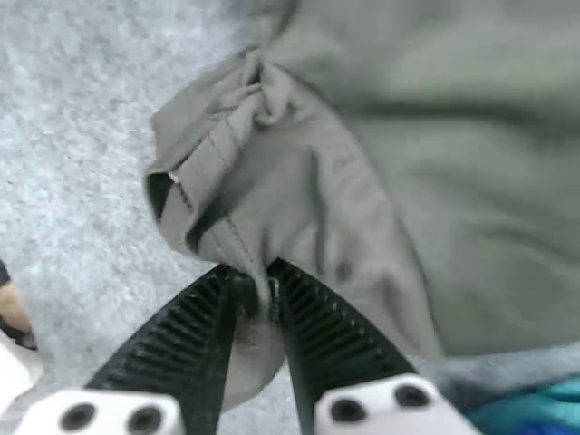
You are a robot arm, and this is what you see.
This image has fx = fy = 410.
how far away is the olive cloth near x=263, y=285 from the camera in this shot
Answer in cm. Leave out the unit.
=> 12.6
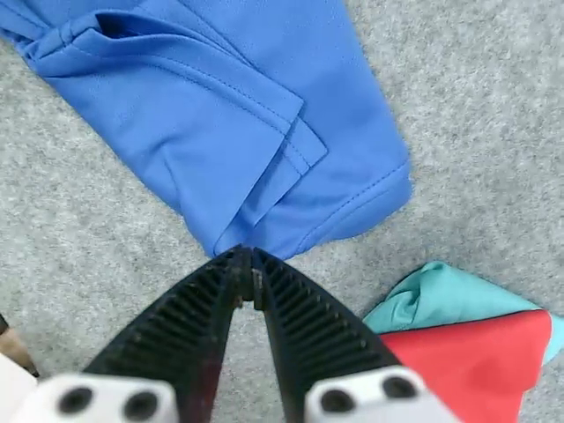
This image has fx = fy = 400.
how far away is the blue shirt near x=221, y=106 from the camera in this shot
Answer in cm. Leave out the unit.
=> 19.9
